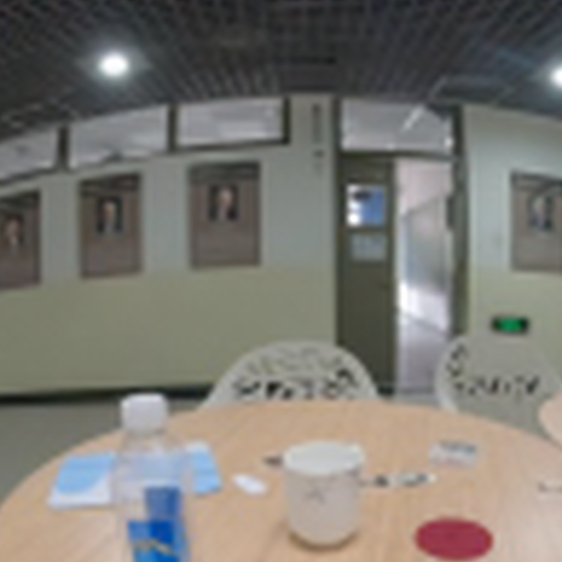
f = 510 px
[request] Figure out the depth difference between pixel 506,391 and the closer red coaster seen at 454,535
A rough figure will do.
[reply] 141 cm
[request] What distance is the white cup seen at 321,495 from the camera at? A rough figure will do.
[reply] 48 cm
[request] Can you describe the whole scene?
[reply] A rounded, light wood-coloured table fills the foreground, holding a plastic bottle with a blue label, a white cup, a flat red disc and some other small things. Behind it are white chairs with cut-out patterns and a partly open door. Portraits hang on the two-tone wall, and bright lights shine from a dark grid ceiling.
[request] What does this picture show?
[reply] It shows a light wood-coloured table with a white cup, a clear bottle and a few small items on it, in a room with framed portraits on the wall.
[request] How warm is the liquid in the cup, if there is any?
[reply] I can't tell the temperature of anything in the cup from a photo.
